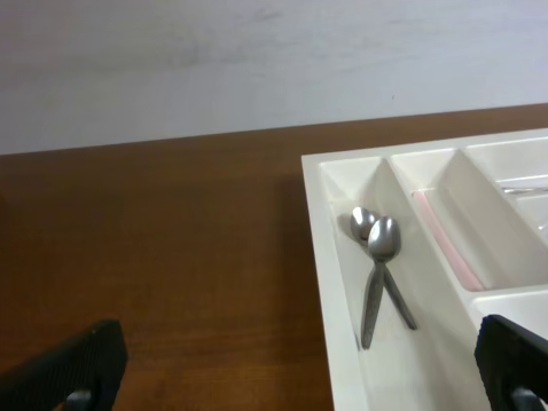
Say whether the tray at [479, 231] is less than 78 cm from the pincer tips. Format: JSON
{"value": true}

